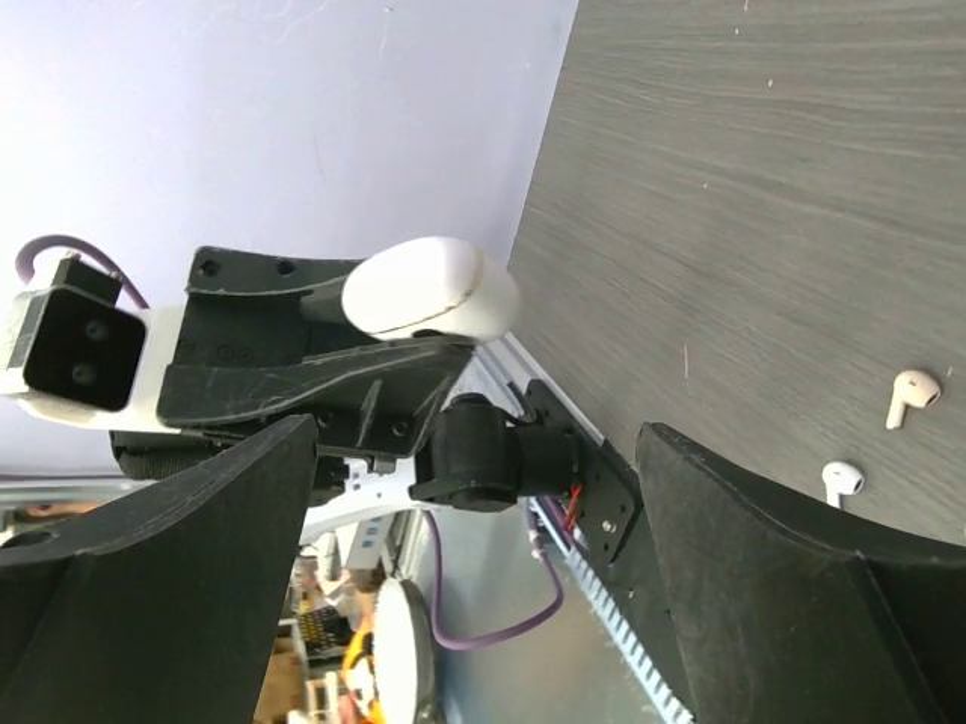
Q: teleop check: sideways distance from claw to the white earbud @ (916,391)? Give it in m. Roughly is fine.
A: The TCP must translate sideways to align with the white earbud @ (916,391), by 0.20 metres right.
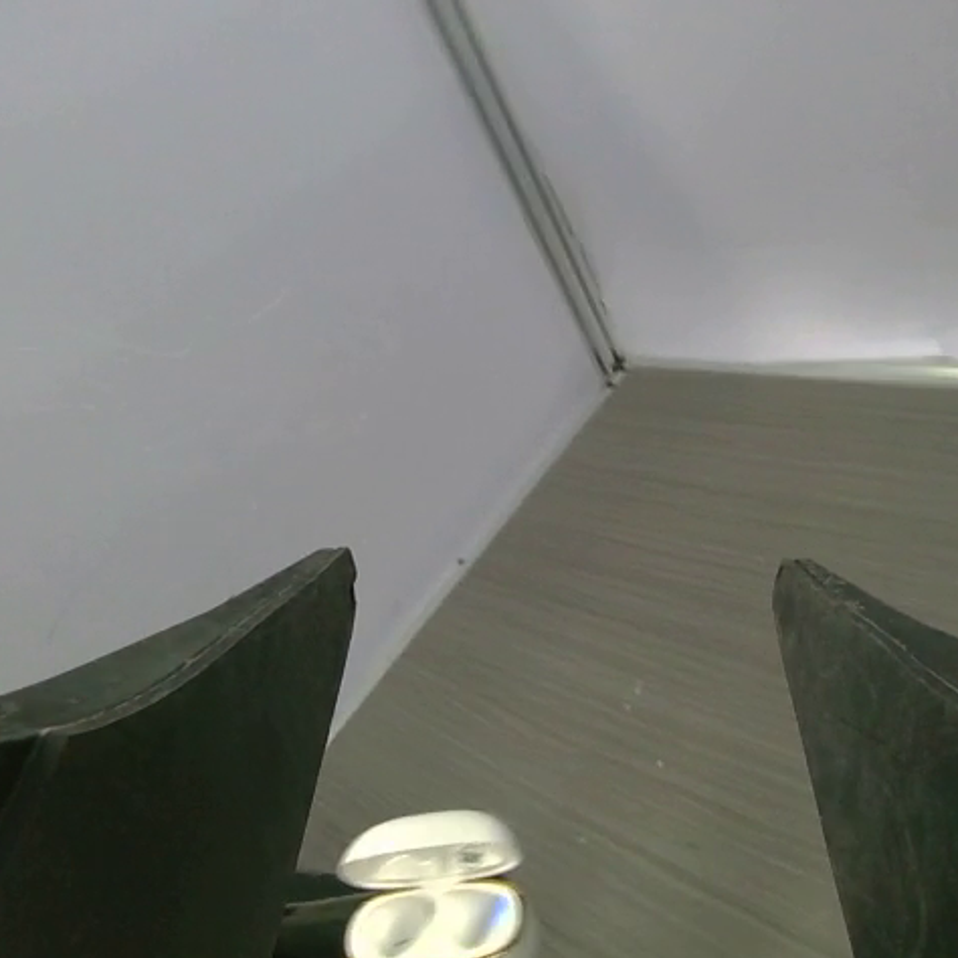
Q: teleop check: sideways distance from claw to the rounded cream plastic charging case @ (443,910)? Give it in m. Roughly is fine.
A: The TCP must translate sideways to align with the rounded cream plastic charging case @ (443,910), by 0.03 metres left.
